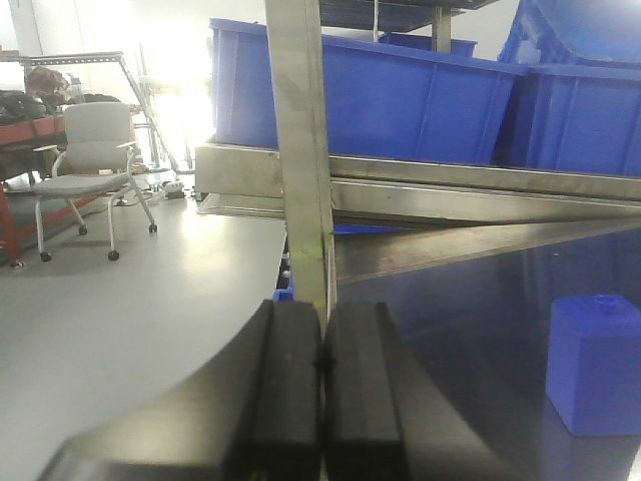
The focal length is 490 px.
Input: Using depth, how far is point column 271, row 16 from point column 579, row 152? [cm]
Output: Straight line: 48 cm.
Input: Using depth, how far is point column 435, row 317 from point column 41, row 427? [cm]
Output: Straight line: 138 cm.
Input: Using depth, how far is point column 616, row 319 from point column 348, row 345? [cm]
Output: Straight line: 25 cm.
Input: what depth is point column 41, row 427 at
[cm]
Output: Roughly 140 cm from the viewpoint.
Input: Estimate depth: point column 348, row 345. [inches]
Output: I'd say 4 in.
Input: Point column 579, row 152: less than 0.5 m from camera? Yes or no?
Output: No
